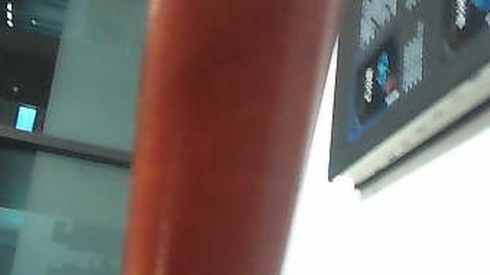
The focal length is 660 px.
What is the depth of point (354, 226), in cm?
42.6
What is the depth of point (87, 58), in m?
3.433
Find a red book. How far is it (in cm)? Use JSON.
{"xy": [227, 172], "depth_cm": 6.8}
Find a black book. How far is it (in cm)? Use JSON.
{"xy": [444, 12], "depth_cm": 31.2}
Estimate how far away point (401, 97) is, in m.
0.343
